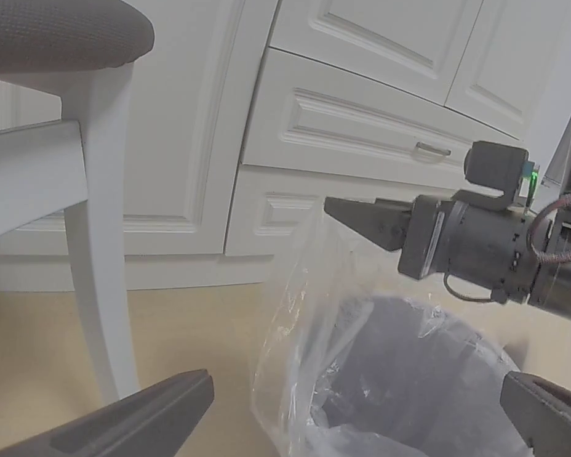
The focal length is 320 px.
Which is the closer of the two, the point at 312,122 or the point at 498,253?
the point at 498,253

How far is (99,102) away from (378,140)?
0.512m

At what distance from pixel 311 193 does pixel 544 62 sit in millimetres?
748

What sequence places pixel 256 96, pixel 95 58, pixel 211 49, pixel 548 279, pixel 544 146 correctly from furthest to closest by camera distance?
1. pixel 544 146
2. pixel 256 96
3. pixel 211 49
4. pixel 548 279
5. pixel 95 58

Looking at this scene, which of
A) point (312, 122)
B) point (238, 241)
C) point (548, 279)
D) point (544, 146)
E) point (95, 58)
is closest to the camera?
point (95, 58)

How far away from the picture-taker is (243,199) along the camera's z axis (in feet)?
1.802

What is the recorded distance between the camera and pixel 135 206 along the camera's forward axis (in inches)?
19.22

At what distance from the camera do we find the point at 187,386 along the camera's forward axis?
0.089m

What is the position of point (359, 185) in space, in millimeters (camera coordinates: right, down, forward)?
(144, -85, 616)

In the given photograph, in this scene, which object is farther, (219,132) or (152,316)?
(152,316)

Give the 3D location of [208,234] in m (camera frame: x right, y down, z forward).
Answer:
(-0.135, 0.010, 0.562)

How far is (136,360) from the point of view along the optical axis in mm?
455

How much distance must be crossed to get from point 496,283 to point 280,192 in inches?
16.76

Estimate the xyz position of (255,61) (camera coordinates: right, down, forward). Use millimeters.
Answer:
(-51, -238, 431)

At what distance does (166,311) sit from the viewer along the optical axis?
0.557m

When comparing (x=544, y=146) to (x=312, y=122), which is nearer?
(x=312, y=122)

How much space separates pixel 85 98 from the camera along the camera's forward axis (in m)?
0.131

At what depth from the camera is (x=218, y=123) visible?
466 millimetres

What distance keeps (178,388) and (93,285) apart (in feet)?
0.417

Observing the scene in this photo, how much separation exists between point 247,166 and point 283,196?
0.093 metres

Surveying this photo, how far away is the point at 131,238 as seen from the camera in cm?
51.1

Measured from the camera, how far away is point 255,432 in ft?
1.297

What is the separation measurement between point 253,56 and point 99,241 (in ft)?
1.185
